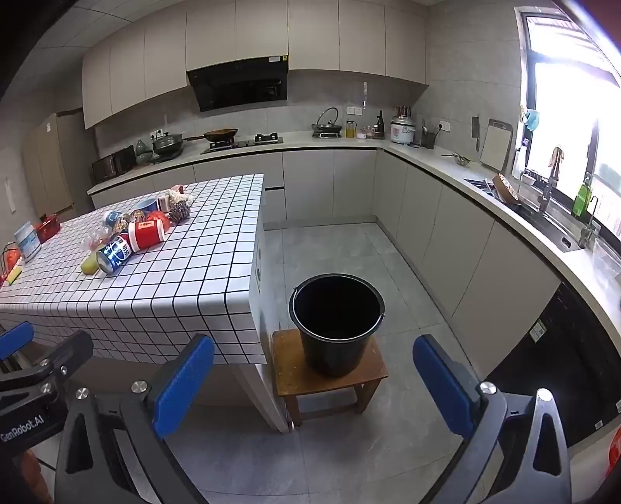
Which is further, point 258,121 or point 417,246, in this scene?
point 258,121

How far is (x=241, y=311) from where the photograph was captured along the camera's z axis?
357mm

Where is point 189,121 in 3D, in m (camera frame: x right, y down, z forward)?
(-1.253, -1.504, 1.883)

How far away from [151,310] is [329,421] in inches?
36.68

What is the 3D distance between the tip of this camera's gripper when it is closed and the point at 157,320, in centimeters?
35.5

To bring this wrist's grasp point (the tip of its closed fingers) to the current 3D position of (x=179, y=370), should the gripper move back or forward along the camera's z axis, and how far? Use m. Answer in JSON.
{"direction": "back", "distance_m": 0.050}

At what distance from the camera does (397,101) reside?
2004 mm

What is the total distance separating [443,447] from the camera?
2.427 feet

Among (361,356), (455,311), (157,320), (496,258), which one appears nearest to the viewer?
(157,320)

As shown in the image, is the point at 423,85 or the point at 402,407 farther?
the point at 423,85

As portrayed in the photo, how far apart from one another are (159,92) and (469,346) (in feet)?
9.958

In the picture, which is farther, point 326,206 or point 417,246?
point 326,206

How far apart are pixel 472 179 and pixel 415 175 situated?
1.416ft

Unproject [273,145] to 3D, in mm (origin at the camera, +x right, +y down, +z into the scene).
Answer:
(-311, -996, 1759)

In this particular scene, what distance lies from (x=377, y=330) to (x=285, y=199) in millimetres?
1370

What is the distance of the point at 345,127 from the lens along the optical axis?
6.958 ft

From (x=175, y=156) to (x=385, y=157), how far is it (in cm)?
193.3

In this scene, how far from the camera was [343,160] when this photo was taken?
1.896m

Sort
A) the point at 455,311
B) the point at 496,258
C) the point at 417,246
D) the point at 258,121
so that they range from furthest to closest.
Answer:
the point at 258,121
the point at 417,246
the point at 455,311
the point at 496,258

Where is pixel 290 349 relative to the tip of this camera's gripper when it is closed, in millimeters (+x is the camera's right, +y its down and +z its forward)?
(-74, 242, 652)

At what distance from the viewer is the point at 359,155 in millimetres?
1876

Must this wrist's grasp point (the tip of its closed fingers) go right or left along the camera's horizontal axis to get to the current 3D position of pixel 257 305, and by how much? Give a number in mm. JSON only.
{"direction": "left", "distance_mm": 108}

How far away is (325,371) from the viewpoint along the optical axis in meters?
0.672

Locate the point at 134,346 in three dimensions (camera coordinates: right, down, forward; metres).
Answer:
(-0.379, 0.170, 0.388)

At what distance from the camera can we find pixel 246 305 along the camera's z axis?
1.158 feet

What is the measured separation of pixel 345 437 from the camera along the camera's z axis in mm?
859

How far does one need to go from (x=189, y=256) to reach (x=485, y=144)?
1.902 m
